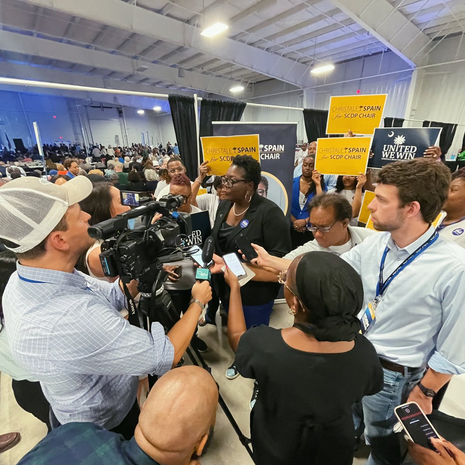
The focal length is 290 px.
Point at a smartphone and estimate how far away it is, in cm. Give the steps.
Pixel: (415, 423)
Edges: (401, 405), (430, 448)
Apparent size = √((430 - 401)² + (448 - 405)²) = 52 px
Actual size ≈ 15.8 cm
Depth = focal length · actual size / apparent size = 290 · 15.8 / 52 = 88.1 cm
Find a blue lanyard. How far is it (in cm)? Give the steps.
Pixel: (402, 265)
Edges: (376, 285), (437, 232)
Apparent size = √((437 - 376)² + (285 - 232)²) = 81 px
Actual size ≈ 27.0 cm
Depth = focal length · actual size / apparent size = 290 · 27.0 / 81 = 96.7 cm
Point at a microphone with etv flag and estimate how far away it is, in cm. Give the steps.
Pixel: (206, 260)
Edges: (202, 280), (211, 236)
Apparent size = √((211 - 202)² + (280 - 236)²) = 45 px
Actual size ≈ 19.3 cm
Depth = focal length · actual size / apparent size = 290 · 19.3 / 45 = 124.4 cm
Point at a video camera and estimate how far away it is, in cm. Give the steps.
Pixel: (142, 239)
Edges: (101, 263), (188, 213)
Apparent size = √((188 - 101)² + (263 - 213)²) = 100 px
Actual size ≈ 31.4 cm
Depth = focal length · actual size / apparent size = 290 · 31.4 / 100 = 91.1 cm
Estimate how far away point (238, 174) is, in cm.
142.0
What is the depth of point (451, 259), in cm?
88.1
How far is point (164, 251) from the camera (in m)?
0.99
